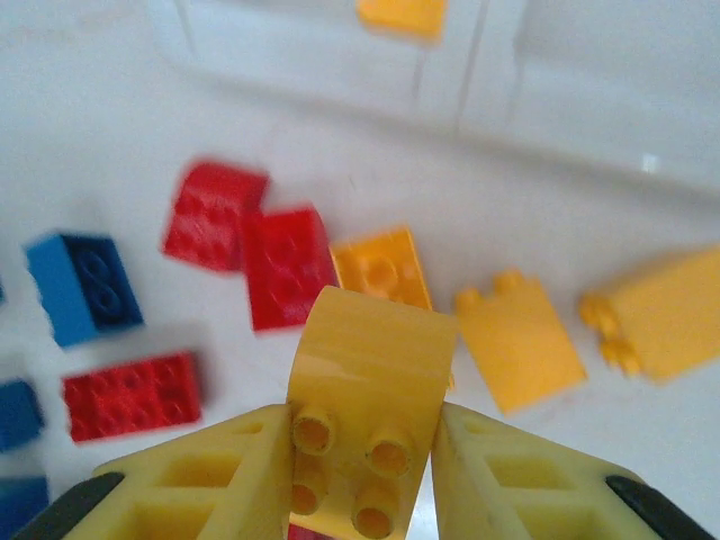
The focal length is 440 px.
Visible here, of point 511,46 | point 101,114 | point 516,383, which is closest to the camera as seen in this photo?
point 511,46

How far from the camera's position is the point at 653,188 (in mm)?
169

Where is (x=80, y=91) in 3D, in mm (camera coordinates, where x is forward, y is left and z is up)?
(219, 139, 89)

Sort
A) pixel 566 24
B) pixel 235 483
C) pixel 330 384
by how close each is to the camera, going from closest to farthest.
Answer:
pixel 235 483 → pixel 330 384 → pixel 566 24

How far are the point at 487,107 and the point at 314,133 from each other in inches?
3.18

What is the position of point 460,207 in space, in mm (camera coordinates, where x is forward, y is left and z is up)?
(183, -43, 26)

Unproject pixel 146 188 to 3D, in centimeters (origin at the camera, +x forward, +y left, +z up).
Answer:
(21.2, 10.2, 3.9)

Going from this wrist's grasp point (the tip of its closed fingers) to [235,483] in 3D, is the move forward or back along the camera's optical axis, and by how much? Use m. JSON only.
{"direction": "back", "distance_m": 0.032}

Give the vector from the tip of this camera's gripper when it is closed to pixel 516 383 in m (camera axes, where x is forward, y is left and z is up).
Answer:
(0.055, -0.053, -0.005)

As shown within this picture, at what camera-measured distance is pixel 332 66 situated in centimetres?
15.4

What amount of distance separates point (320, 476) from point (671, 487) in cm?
15.4

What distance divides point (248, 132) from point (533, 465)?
0.179 meters

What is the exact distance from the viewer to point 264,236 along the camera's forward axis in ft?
0.580

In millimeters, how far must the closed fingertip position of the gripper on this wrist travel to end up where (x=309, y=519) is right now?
24

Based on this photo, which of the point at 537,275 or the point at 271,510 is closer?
the point at 271,510

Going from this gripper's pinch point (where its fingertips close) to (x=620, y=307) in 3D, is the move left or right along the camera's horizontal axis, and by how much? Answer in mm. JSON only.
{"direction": "right", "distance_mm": 85}

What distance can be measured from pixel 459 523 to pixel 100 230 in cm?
21.4

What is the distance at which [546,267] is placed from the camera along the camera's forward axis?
6.97 inches

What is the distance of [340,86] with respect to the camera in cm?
15.8

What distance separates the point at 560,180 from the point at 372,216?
7.7 cm

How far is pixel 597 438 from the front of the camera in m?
0.173

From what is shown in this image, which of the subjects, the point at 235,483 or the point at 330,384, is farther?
the point at 330,384

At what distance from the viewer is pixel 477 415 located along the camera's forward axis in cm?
8.6

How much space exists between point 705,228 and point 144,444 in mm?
260

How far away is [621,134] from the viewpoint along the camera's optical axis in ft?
0.449

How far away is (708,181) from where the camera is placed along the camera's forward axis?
0.138 meters
